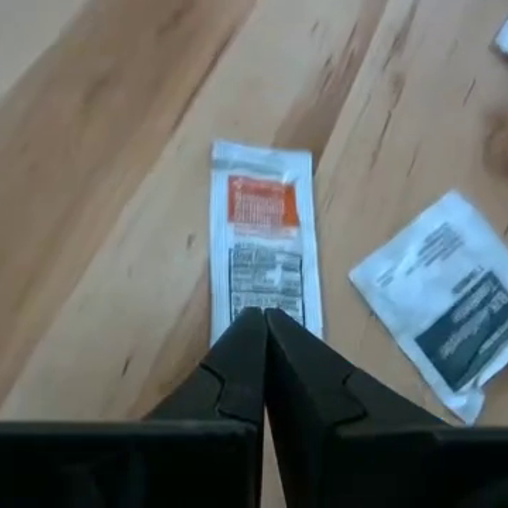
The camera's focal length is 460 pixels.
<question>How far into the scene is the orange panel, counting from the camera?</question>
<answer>Approx. 13.4 centimetres</answer>
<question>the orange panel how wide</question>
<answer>Approx. 1.4 centimetres</answer>
